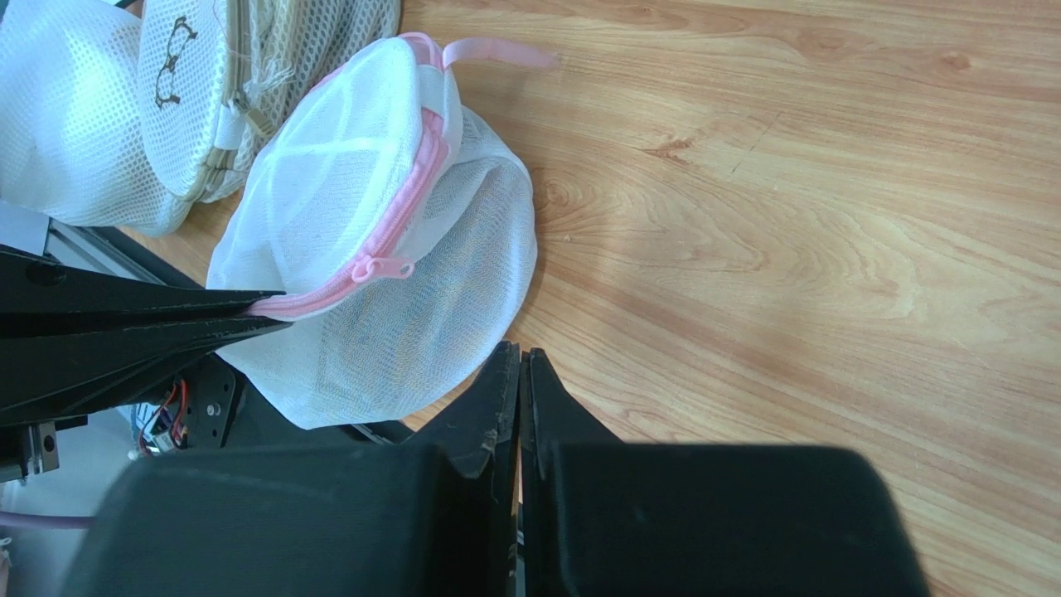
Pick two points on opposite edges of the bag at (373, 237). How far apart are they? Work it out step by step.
Actual size ≈ 17.5 cm
Edge pixels: (358, 422), (391, 39)
Apparent size = √((391 - 358)² + (422 - 39)²) = 384 px
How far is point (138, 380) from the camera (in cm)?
20.3
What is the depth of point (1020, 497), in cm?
19.3
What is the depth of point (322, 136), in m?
0.222
